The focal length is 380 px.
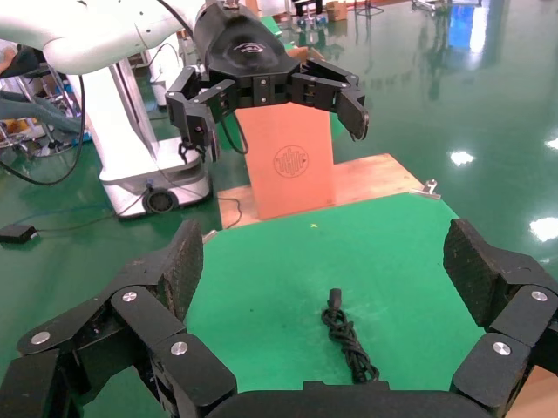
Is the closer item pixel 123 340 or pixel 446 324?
pixel 123 340

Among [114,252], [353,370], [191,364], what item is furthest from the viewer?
[114,252]

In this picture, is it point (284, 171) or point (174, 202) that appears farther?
point (174, 202)

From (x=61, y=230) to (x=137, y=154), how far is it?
65.2 centimetres

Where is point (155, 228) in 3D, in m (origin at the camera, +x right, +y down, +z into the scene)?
(-0.680, 0.109, 2.150)

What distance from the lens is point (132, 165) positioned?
2.088 meters

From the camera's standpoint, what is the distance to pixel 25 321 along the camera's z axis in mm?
1675

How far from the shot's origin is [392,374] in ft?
1.735

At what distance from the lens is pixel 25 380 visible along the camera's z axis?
3.02 inches

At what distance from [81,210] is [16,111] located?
3.540 ft

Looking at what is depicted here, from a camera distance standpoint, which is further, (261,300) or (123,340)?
(261,300)

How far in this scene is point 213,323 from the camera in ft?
2.079

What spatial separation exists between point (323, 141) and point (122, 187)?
116.8 cm

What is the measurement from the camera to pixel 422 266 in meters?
0.706

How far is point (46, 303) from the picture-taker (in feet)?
5.732

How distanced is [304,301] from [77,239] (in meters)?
1.867

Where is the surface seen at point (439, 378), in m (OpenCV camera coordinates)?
(0.226, 0.238, 0.516)

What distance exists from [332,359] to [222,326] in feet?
0.615

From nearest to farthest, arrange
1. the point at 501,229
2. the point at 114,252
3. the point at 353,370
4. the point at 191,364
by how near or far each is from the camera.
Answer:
the point at 191,364
the point at 353,370
the point at 501,229
the point at 114,252

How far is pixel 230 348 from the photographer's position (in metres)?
0.590

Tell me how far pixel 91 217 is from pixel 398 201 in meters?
1.967

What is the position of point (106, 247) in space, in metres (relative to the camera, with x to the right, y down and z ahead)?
(-0.901, 0.204, 2.046)

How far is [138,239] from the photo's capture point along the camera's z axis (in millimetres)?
2080
